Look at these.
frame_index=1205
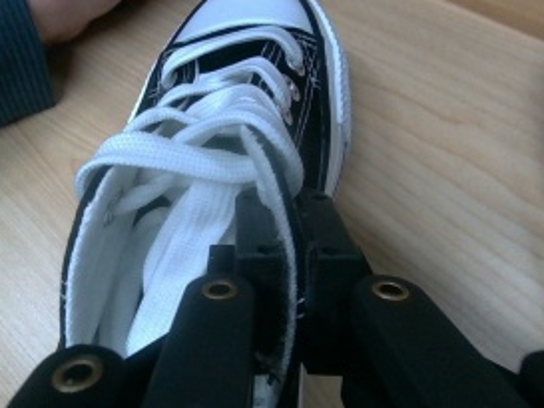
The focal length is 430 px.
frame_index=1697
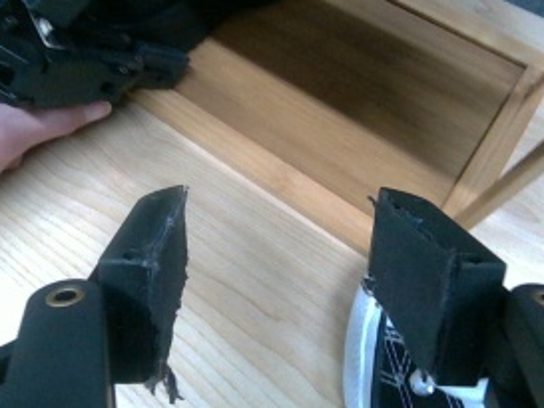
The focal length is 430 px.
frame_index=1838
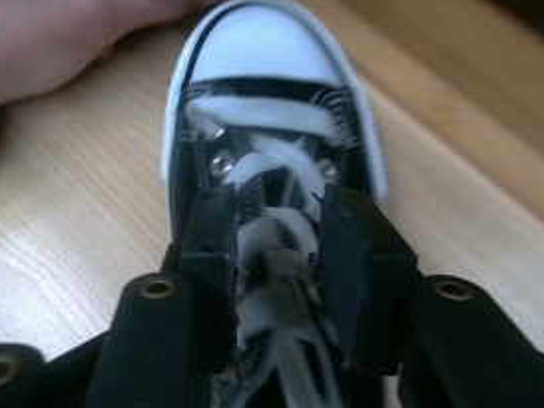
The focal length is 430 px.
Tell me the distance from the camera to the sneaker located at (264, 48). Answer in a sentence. The scene depth at the sneaker located at (264, 48) is 177 millimeters.
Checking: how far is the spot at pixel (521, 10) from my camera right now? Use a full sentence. The distance from the camera to the spot at pixel (521, 10) comes out to 238 millimeters.
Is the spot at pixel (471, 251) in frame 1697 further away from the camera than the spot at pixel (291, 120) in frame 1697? No
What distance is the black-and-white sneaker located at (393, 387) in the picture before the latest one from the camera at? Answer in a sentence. The camera sees the black-and-white sneaker located at (393, 387) in the picture before the latest one at a depth of 196 millimeters.
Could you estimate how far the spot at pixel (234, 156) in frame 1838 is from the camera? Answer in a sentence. The spot at pixel (234, 156) in frame 1838 appears at a camera distance of 158 millimeters.
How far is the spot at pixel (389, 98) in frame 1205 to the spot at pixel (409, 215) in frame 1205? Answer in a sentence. The estimated distance from the spot at pixel (409, 215) in frame 1205 to the spot at pixel (389, 98) in frame 1205 is 62 millimeters.
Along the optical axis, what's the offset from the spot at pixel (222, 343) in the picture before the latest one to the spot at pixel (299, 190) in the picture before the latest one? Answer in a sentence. Compared with the spot at pixel (222, 343) in the picture before the latest one, the spot at pixel (299, 190) in the picture before the latest one is farther from the lens by 39 millimeters.
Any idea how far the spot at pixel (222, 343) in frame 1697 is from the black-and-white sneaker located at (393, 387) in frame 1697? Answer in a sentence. The segment joining the spot at pixel (222, 343) in frame 1697 and the black-and-white sneaker located at (393, 387) in frame 1697 has a length of 89 millimeters.
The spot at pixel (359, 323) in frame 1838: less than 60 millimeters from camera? No
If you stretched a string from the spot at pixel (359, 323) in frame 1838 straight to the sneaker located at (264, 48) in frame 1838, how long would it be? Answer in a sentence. From the spot at pixel (359, 323) in frame 1838 to the sneaker located at (264, 48) in frame 1838 it is 131 millimeters.
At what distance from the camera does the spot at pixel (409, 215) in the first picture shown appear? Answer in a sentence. The distance from the camera to the spot at pixel (409, 215) in the first picture shown is 195 millimeters.
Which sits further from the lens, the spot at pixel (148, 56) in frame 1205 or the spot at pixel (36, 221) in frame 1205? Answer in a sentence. Of the spot at pixel (36, 221) in frame 1205 and the spot at pixel (148, 56) in frame 1205, the camera is farther from the spot at pixel (148, 56) in frame 1205.
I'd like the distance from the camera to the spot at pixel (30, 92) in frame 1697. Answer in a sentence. The picture puts the spot at pixel (30, 92) in frame 1697 at a depth of 202 millimeters.
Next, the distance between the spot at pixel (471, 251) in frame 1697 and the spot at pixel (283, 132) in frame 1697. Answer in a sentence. The distance of the spot at pixel (471, 251) in frame 1697 from the spot at pixel (283, 132) in frame 1697 is about 229 millimeters.
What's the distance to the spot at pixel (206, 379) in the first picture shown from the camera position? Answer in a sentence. From where the picture was taken, the spot at pixel (206, 379) in the first picture shown is about 54 millimeters away.
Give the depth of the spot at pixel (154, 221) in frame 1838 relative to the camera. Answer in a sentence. From where the picture was taken, the spot at pixel (154, 221) in frame 1838 is about 195 millimeters away.
